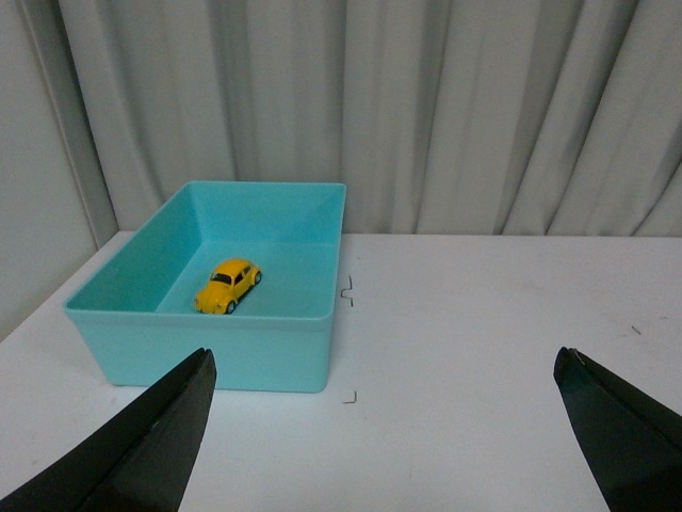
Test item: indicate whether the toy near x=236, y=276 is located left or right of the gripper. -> left
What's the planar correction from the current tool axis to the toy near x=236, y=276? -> 13.4 centimetres to the left, 20.2 centimetres down
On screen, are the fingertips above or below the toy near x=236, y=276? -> below
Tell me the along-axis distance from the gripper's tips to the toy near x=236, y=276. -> 35.8 centimetres
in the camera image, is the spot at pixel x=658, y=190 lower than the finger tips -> no
